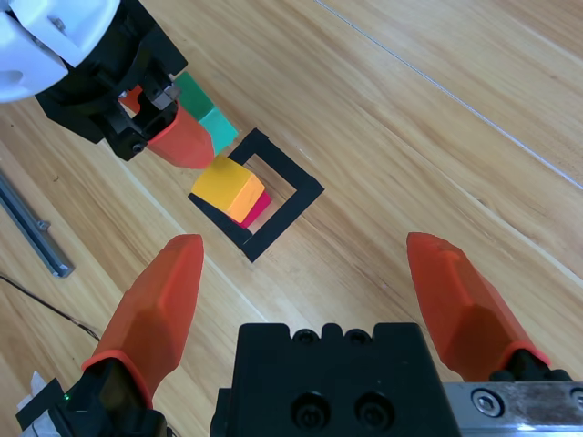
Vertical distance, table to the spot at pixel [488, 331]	23.3 cm
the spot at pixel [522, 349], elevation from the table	24.0 cm
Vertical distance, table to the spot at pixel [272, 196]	0.0 cm
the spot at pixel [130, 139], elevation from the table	19.9 cm
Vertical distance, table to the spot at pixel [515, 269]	0.0 cm
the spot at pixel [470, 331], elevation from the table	22.8 cm
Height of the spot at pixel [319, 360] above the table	26.3 cm
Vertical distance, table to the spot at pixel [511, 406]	25.8 cm
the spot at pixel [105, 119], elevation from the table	20.0 cm
